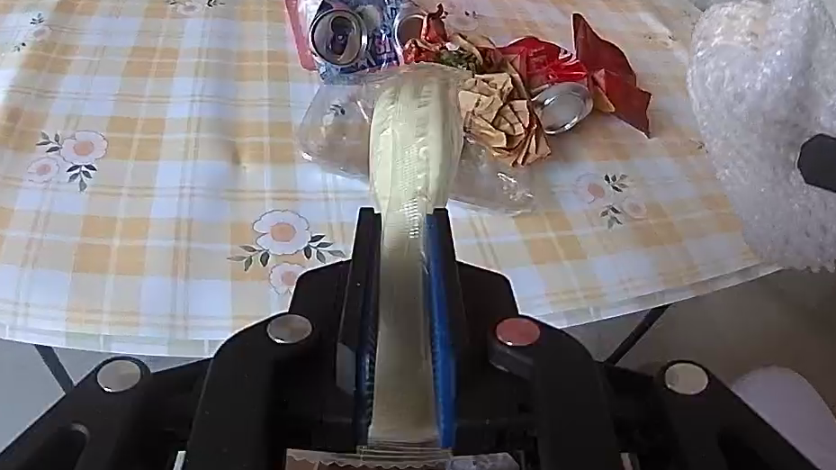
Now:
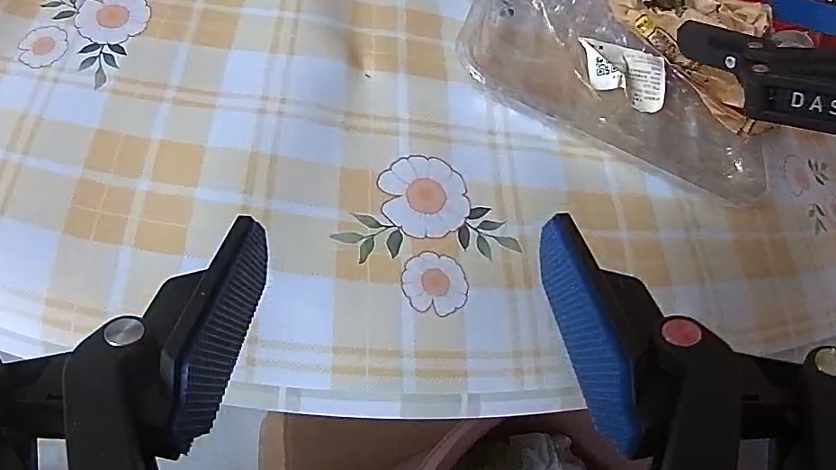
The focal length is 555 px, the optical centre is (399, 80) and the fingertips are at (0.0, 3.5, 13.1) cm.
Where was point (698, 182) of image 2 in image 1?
[488, 204]
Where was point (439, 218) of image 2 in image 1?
[291, 243]
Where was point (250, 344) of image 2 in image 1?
[183, 318]
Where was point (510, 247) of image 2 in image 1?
[338, 256]
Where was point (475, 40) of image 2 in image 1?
[315, 135]
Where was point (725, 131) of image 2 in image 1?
[517, 166]
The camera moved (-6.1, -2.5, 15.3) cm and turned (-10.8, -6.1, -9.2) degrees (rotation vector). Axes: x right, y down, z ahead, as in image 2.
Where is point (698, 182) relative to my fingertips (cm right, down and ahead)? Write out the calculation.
Same point in image 1: (488, 204)
Lens distortion: too large to triangulate
Depth by eye ≈ 26.9 cm
Right of the camera ≈ 16.4 cm
Down from the camera ≈ 5.6 cm
From the fingertips = (right, down, depth) − fingertips = (16.4, 5.6, 26.9) − (0.0, 3.5, 13.1) = (16.4, 2.1, 13.8) cm
Between the fingers? no
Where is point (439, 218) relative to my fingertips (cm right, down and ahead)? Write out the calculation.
Same point in image 1: (291, 243)
Lens distortion: too large to triangulate
Depth by eye ≈ 22.0 cm
Right of the camera = (x − centre x) × depth / focal length = (439 − 399) × 22.0 / 555 = 1.6 cm
Down from the camera = (y − centre y) × depth / focal length = (218 − 80) × 22.0 / 555 = 5.5 cm
From the fingertips = (right, down, depth) − fingertips = (1.6, 5.5, 22.0) − (0.0, 3.5, 13.1) = (1.6, 2.0, 8.9) cm
Between the fingers? no
